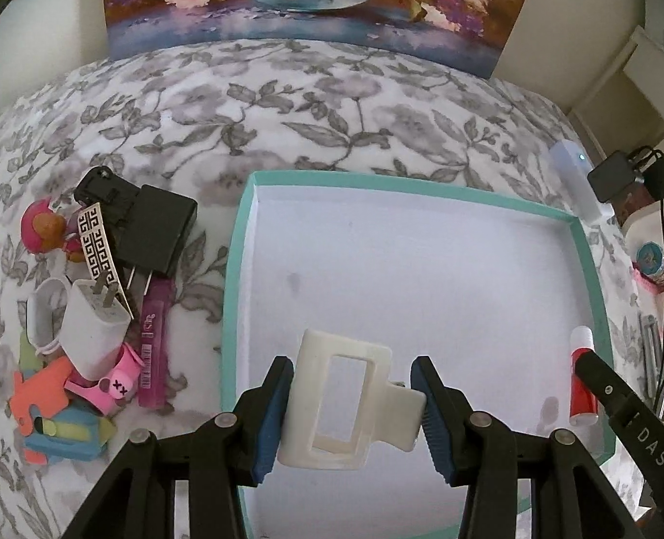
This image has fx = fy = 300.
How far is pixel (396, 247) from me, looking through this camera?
197 millimetres
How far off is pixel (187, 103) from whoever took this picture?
238 millimetres
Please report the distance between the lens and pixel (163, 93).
243 millimetres
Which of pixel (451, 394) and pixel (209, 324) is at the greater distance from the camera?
pixel (209, 324)
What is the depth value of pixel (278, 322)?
170 millimetres
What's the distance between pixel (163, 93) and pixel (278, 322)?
281 millimetres
